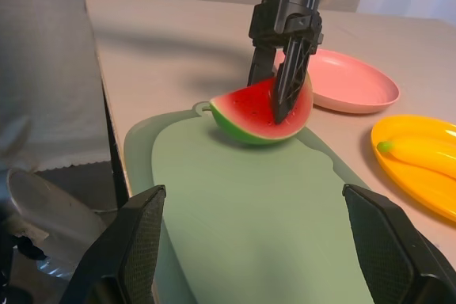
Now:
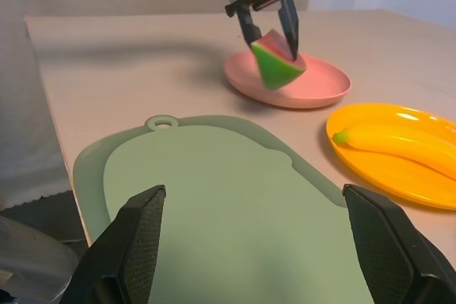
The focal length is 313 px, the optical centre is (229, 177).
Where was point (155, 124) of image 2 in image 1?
[202, 110]
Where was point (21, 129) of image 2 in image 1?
[63, 98]
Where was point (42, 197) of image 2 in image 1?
[72, 165]
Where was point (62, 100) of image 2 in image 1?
[116, 76]
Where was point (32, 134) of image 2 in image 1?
[72, 103]
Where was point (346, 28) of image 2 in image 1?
[399, 35]
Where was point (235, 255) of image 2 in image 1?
[272, 246]
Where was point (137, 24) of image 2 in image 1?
[190, 8]
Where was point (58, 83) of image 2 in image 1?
[113, 59]
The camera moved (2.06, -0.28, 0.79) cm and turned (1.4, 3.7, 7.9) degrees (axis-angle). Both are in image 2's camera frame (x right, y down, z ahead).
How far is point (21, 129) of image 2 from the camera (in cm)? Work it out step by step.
Match in image 1: (63, 98)
Lens distortion: small
Without the rotation = (63, 98) rotated by (-1.4, -3.7, -7.9) degrees = (28, 129)
Shift in x = 28 - 21 = 7 px, too small to triangulate
Depth ≈ 104.7 cm
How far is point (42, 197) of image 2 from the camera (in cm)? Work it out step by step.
Match in image 1: (72, 165)
Lens distortion: small
Without the rotation = (72, 165) rotated by (-1.4, -3.7, -7.9) degrees = (46, 196)
Shift in x = 46 - 42 = 4 px, too small to triangulate
Depth ≈ 123.3 cm
